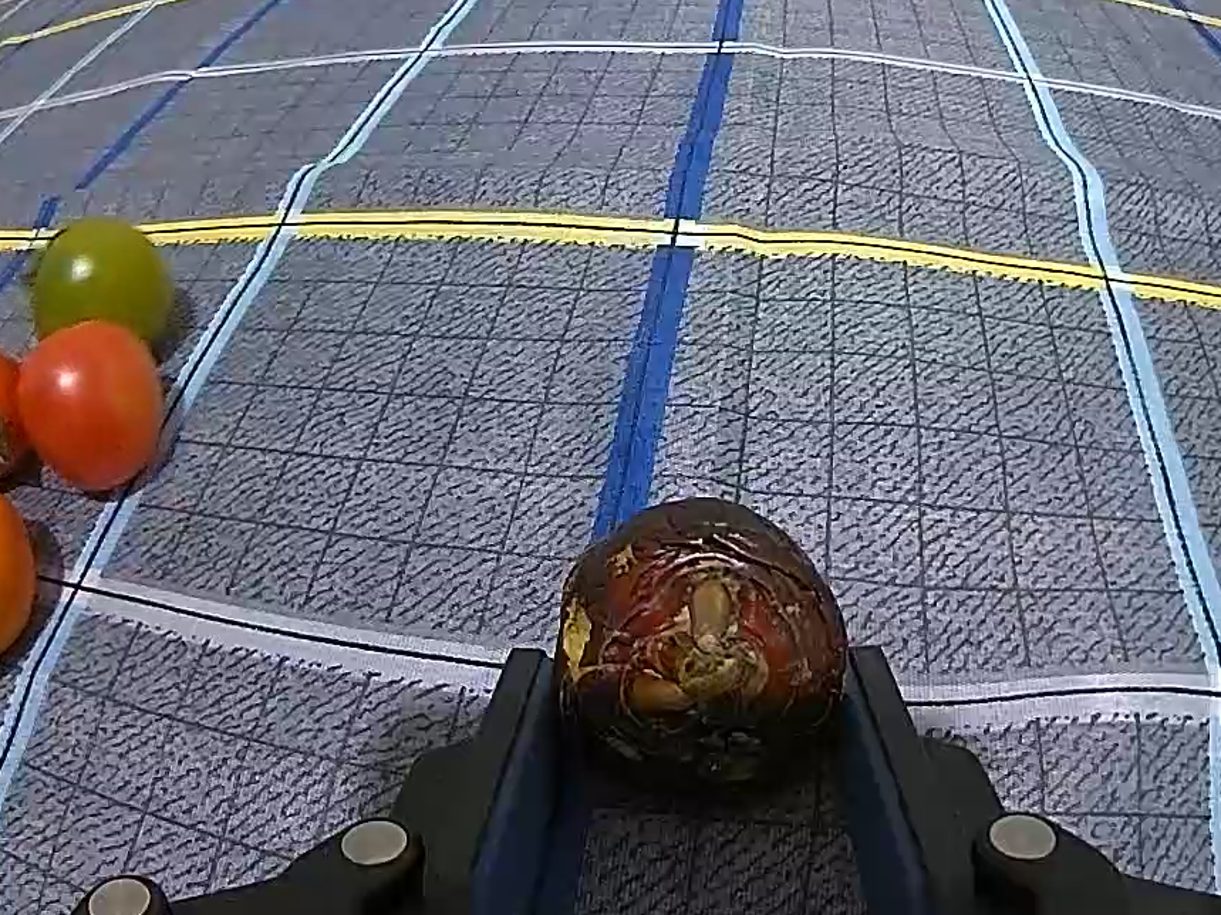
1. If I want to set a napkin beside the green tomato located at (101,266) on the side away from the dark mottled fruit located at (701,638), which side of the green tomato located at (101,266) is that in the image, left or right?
Left
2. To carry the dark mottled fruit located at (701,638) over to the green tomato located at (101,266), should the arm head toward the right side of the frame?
No
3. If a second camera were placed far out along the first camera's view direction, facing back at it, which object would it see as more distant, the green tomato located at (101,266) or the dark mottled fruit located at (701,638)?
The dark mottled fruit
